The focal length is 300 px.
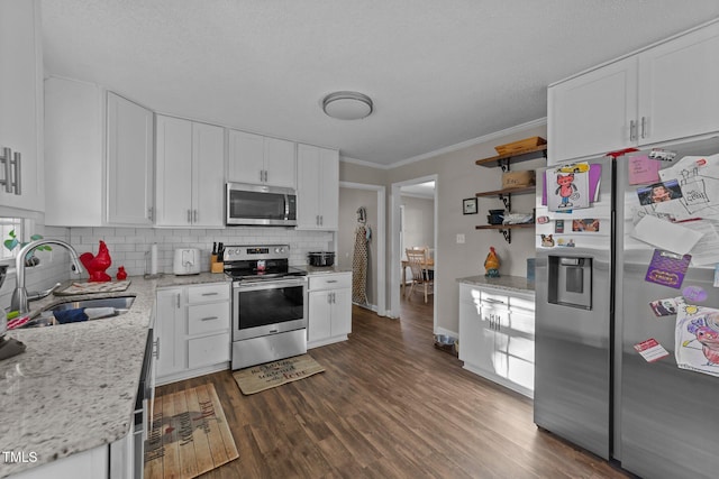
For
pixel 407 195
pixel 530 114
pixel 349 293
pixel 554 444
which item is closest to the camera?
pixel 554 444

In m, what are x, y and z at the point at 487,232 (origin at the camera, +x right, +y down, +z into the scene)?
(1.41, -0.07, 3.30)

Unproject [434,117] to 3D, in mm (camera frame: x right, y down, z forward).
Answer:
(696, -1141, 2789)

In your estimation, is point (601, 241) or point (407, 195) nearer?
point (601, 241)

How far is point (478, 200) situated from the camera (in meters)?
3.38

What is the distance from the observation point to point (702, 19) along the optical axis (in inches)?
60.9

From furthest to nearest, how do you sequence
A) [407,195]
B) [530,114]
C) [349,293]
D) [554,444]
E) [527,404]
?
[407,195], [349,293], [530,114], [527,404], [554,444]

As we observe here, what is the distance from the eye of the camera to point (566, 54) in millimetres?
1856

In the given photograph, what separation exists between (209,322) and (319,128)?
2161 mm

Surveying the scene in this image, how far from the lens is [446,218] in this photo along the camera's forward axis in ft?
12.4

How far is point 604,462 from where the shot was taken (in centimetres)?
172

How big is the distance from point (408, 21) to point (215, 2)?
0.96 metres

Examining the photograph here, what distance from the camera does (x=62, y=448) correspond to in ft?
1.89

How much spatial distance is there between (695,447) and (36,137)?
10.1ft

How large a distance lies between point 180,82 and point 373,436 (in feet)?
9.27

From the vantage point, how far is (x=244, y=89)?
7.50 feet

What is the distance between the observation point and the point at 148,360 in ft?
4.07

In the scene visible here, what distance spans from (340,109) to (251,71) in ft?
2.35

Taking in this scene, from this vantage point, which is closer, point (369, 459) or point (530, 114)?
point (369, 459)

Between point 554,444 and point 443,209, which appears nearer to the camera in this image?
point 554,444

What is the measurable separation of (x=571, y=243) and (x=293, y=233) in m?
2.92

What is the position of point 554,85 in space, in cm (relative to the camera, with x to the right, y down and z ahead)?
(142, -112, 219)

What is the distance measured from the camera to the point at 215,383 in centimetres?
261
